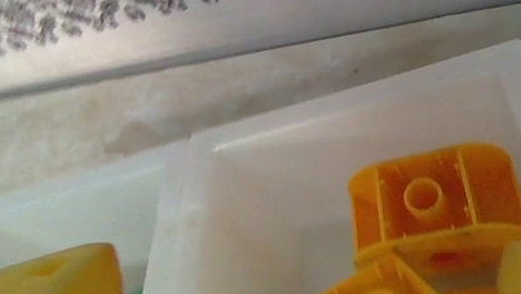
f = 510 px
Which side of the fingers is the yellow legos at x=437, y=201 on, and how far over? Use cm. Should be 4 cm right.
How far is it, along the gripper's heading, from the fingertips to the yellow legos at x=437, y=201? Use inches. Still 3 in.
